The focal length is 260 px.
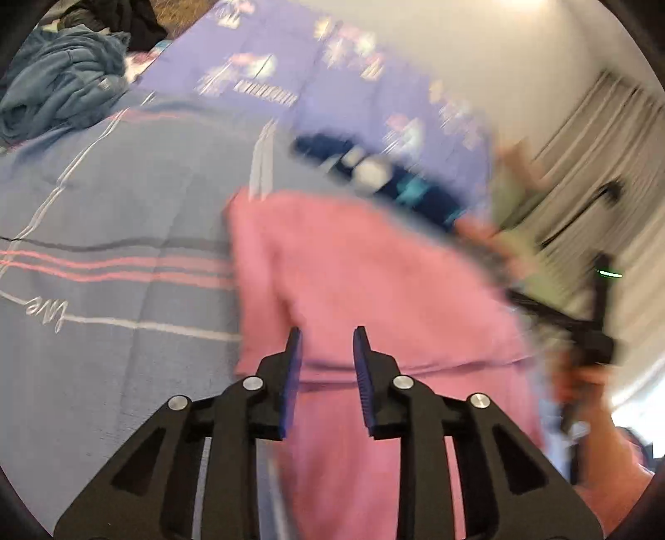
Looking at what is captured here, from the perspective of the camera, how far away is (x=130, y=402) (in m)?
0.092

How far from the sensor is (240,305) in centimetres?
15.0

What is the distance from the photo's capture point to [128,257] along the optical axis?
0.504 ft

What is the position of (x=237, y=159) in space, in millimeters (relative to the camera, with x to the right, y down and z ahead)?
(-111, -133, 273)

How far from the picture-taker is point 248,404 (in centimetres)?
6.8

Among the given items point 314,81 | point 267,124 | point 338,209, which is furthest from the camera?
point 314,81

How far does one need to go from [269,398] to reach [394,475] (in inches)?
4.29

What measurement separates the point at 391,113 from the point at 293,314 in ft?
2.944

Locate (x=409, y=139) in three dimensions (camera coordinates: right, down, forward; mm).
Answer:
(285, -476, 814)

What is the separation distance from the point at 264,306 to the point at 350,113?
73.6 centimetres

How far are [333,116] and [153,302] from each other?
69.2cm

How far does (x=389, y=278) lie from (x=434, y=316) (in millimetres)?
63

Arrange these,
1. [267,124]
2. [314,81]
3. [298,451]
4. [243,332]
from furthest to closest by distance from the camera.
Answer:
[314,81]
[267,124]
[243,332]
[298,451]

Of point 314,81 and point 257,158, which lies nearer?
point 257,158

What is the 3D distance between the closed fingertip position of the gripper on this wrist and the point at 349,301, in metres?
0.063

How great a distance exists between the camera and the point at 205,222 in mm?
192

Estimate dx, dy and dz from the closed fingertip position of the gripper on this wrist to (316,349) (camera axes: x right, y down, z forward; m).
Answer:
(-0.009, 0.013, 0.019)

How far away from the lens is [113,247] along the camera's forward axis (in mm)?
157

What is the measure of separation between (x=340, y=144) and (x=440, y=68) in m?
1.047

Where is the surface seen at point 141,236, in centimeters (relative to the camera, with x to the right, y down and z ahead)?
(-15.6, -2.9, 16.9)

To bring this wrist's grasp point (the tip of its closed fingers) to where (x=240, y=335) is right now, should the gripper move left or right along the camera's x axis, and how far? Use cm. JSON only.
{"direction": "left", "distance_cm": 5.3}

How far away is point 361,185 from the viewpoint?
1.426ft

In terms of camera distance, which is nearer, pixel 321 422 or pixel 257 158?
pixel 321 422

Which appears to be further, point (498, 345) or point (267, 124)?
point (267, 124)

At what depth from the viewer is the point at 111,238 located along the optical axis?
16.2 centimetres

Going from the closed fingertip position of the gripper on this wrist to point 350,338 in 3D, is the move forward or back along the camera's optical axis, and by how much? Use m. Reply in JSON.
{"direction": "forward", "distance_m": 0.038}

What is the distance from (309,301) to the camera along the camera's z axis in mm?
171
